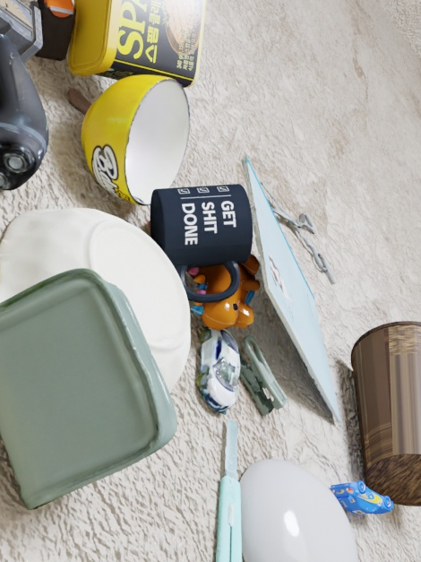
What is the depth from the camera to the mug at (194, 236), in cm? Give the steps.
Opposite edges: (202, 186), (202, 303)
True span across the view: about 10.3 cm
Span in pixels = 303 - 186 = 117 px
Focal length: about 820 px
Depth = focal length * true span / span in pixels = 820 * 10.3 / 117 = 72.2 cm
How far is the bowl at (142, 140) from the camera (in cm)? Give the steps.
Opposite edges: (138, 75), (138, 205)
True span across the view: about 11.8 cm
Span in pixels = 205 - 75 = 130 px
Depth = focal length * true span / span in pixels = 820 * 11.8 / 130 = 74.4 cm
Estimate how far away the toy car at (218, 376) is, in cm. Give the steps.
Opposite edges: (224, 330), (217, 413)
True span across the view: about 7.5 cm
Span in pixels = sqrt((224 - 217)^2 + (413 - 330)^2) = 83 px
Depth = focal length * true span / span in pixels = 820 * 7.5 / 83 = 74.1 cm
